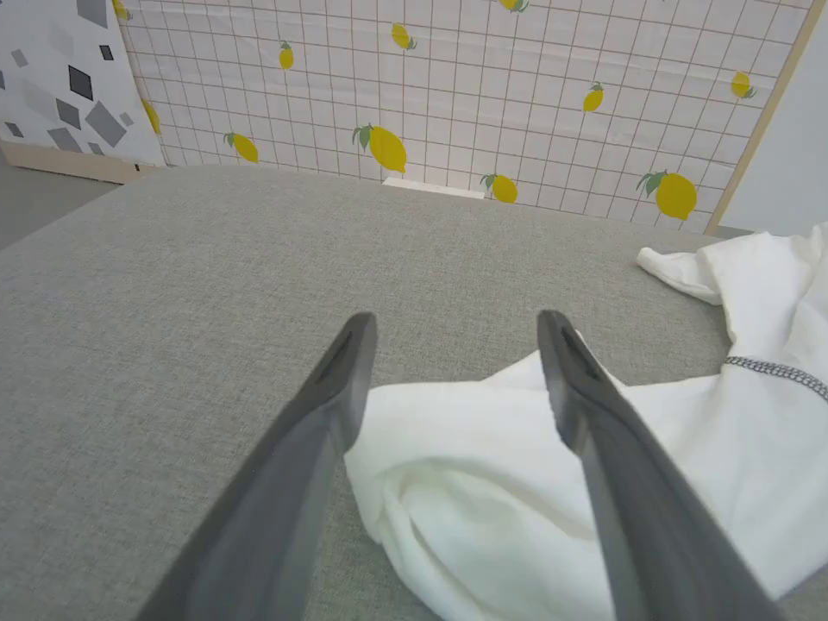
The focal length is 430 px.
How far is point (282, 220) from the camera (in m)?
0.341
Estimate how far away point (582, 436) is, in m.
0.084
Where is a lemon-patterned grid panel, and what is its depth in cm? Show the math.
Pixel: (444, 87)
Opposite edges: (159, 116), (762, 116)
Apparent size = 762 - 159 = 603 px
Actual size ≈ 124.8 cm
Distance = focal length × actual size / apparent size = 430 × 124.8 / 603 = 89.0 cm
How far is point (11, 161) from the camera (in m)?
1.157
